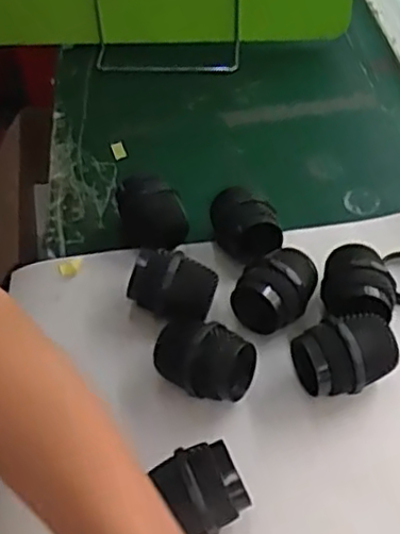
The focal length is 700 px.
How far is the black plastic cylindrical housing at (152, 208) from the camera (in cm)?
54.3
